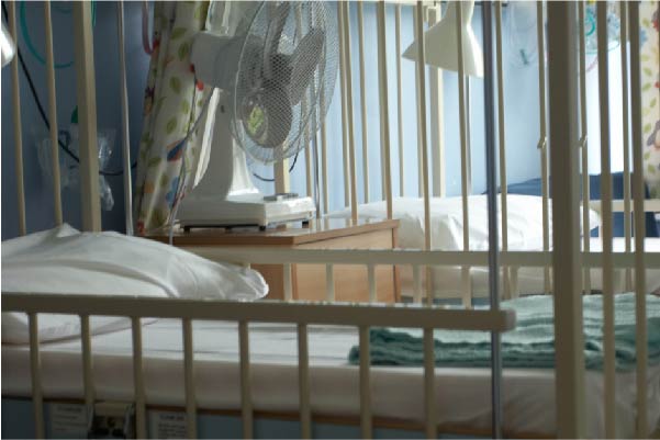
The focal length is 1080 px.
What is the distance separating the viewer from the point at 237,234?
2.52m

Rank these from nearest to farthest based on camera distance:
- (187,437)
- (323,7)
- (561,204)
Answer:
1. (561,204)
2. (187,437)
3. (323,7)

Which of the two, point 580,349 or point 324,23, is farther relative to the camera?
point 324,23

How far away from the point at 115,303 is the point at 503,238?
105 cm

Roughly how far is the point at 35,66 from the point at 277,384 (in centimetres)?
172

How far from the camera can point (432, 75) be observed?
14.5 feet

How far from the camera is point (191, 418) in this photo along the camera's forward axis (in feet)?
5.21

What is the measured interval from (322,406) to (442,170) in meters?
2.90

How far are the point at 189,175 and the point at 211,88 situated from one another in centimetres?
31

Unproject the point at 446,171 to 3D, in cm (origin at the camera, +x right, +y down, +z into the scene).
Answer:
(55, -23, 511)

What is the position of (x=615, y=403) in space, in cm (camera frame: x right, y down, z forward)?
(40, 26, 152)

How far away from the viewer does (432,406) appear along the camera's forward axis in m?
1.45

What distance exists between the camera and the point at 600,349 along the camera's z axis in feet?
5.10

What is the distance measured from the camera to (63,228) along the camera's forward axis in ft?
7.33

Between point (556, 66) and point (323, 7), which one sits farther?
point (323, 7)

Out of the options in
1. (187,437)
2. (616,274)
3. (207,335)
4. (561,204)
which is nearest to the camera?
(561,204)

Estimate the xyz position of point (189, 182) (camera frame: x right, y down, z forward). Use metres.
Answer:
(-0.36, -0.10, 2.81)

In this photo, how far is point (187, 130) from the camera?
8.75 feet

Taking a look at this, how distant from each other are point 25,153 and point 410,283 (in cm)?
125

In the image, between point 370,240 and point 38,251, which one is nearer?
point 38,251

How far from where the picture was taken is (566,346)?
1.37 meters

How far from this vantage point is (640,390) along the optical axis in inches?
59.9

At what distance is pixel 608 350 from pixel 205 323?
0.87 m
